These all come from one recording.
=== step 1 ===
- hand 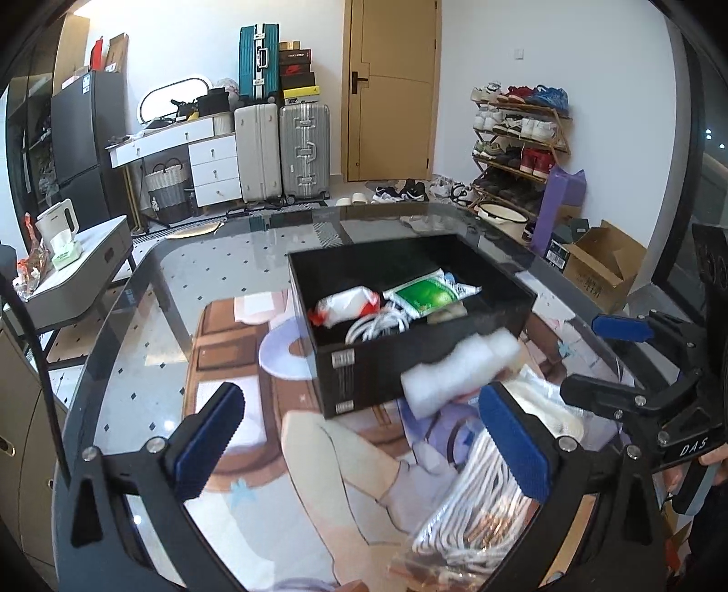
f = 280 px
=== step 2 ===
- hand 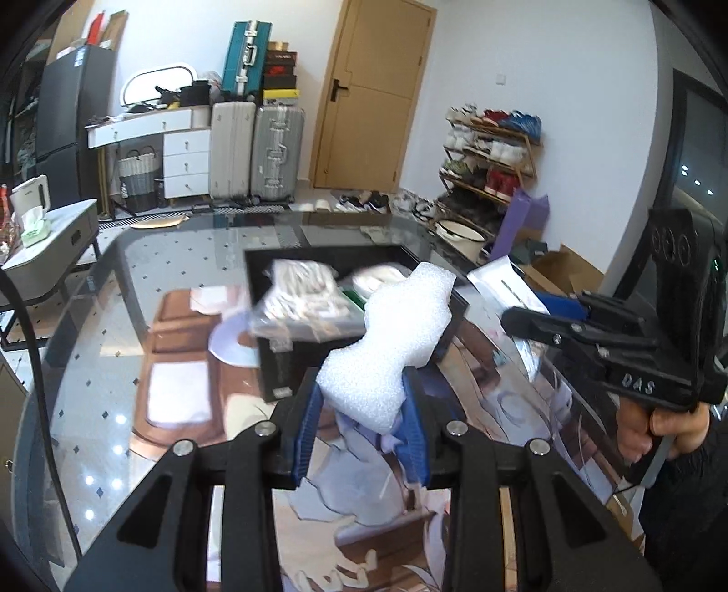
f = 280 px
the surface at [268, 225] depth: 50.1 cm
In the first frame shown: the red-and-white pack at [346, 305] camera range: 22.5 cm
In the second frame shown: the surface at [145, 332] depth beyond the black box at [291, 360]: 4.3 cm
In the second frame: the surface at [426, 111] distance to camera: 214.6 cm
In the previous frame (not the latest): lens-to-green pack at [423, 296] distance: 24.7 cm
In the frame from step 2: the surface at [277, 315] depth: 17.1 cm
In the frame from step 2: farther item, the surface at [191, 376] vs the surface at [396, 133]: The surface at [396, 133]
